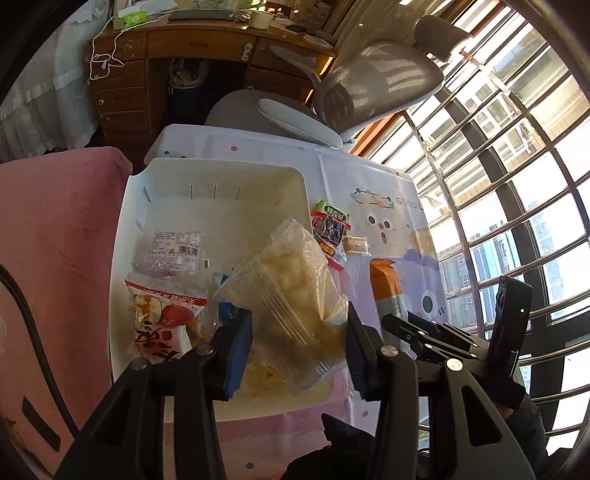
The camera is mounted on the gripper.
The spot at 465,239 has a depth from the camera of 50.9 centimeters.
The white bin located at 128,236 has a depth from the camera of 23.5 centimeters.
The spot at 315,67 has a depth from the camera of 74.2 centimeters.
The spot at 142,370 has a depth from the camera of 6.0 centimeters.
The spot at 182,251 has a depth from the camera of 27.2 centimeters.
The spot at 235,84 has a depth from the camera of 107.9 centimeters.
